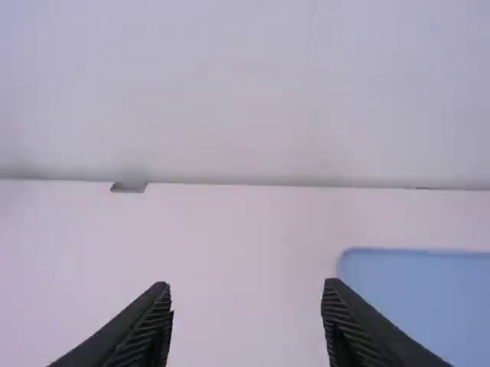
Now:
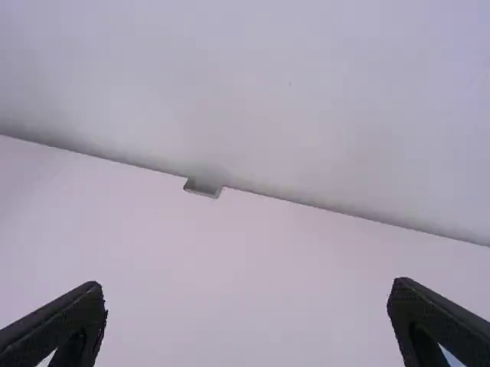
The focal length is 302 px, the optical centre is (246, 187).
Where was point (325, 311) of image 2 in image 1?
[242, 257]
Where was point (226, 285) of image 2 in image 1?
[152, 254]
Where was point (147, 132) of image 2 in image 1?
[69, 145]
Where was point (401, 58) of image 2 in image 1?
[254, 38]
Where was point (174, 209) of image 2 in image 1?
[101, 206]
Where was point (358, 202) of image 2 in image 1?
[268, 172]
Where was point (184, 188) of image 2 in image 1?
[112, 190]
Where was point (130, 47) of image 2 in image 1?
[38, 66]
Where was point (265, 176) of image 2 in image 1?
[183, 165]
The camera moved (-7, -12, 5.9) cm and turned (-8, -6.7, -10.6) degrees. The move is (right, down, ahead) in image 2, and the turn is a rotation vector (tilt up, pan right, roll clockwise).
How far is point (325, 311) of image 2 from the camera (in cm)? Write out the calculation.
Same point in image 1: (242, 257)
Lens distortion: small
Corrected for the turn = (242, 257) rotated by (8, 6.7, 10.6) degrees = (268, 215)
Parallax in y = 215 − 311 = -96 px
Pixels from centre = 215 − 187 = 28 px
Depth = (focal length × move down − pixels from centre × move ahead) ÷ parallax = (302 × (-12) − 28 × 5.9) ÷ (-96) = (-3624 − 165.2) ÷ (-96) = -3789.2 ÷ (-96) = 39.5 cm
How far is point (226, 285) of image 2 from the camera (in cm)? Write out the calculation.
Same point in image 1: (152, 254)
Lens distortion: small
Corrected for the turn = (152, 254) rotated by (8, 6.7, 10.6) degrees = (184, 195)
Parallax in y = 195 − 285 = -90 px
Pixels from centre = 195 − 187 = 8 px
Depth = (focal length × move down − pixels from centre × move ahead) ÷ parallax = (302 × (-12) − 8 × 5.9) ÷ (-90) = (-3624 − 47.2) ÷ (-90) = -3671.2 ÷ (-90) = 40.8 cm
